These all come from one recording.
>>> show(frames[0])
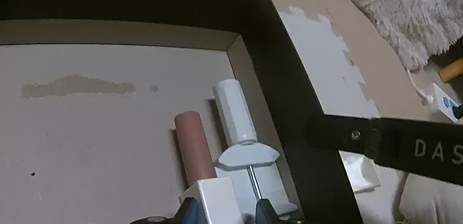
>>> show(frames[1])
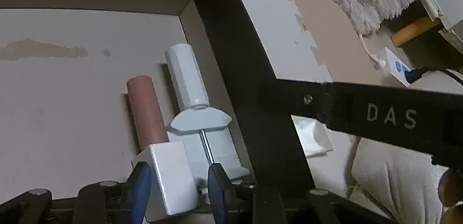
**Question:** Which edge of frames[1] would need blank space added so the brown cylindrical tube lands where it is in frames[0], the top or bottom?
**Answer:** top

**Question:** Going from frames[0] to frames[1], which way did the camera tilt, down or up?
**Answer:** down

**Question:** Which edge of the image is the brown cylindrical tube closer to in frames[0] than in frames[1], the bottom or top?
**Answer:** bottom

